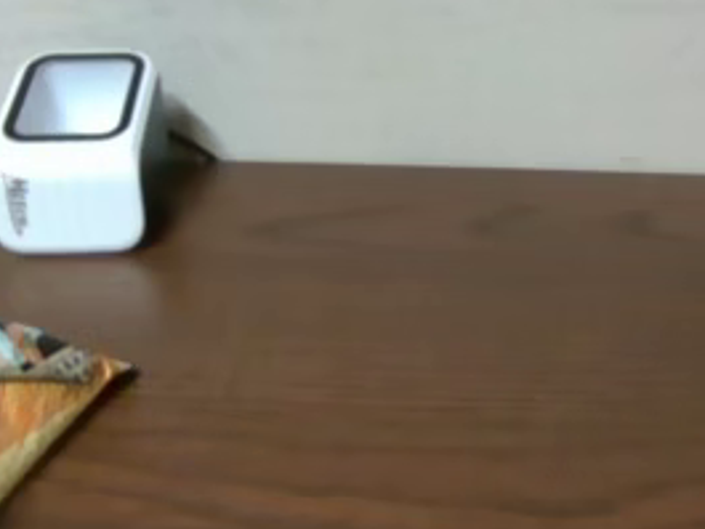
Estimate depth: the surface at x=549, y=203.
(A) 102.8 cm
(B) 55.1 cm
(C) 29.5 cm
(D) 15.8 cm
(B)
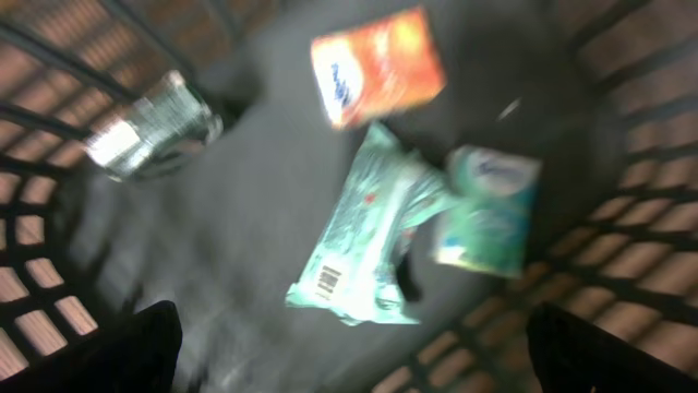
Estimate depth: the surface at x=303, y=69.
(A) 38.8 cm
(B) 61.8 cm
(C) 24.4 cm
(C)
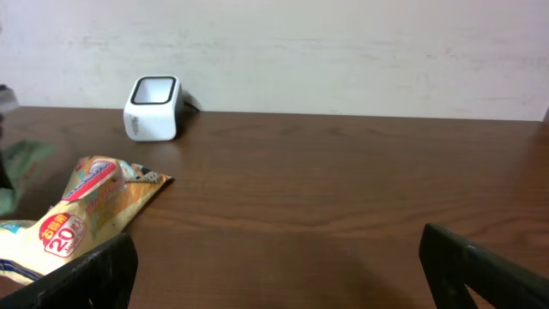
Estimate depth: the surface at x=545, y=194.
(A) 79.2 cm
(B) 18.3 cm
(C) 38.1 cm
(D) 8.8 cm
(C)
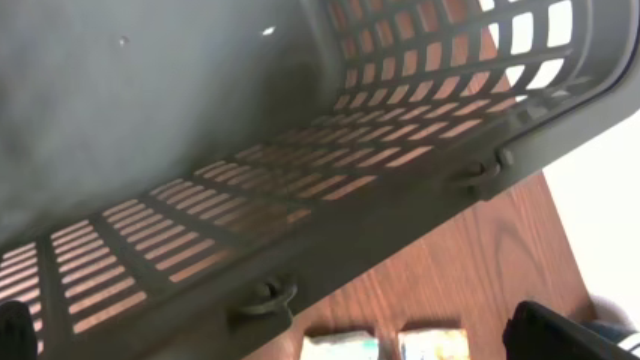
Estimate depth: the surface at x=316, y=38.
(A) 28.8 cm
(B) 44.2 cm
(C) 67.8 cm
(B)
